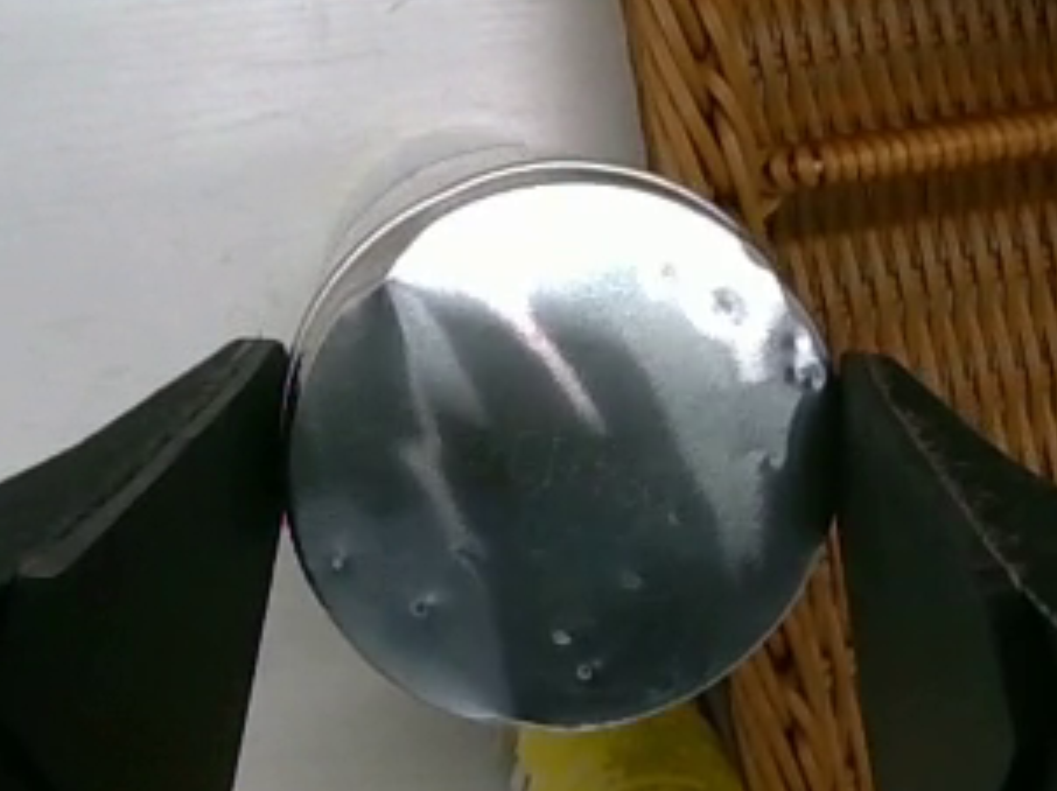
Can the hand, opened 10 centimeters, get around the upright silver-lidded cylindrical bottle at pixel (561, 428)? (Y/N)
Y
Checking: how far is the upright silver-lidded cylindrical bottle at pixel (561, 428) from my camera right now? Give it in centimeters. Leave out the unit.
13.6
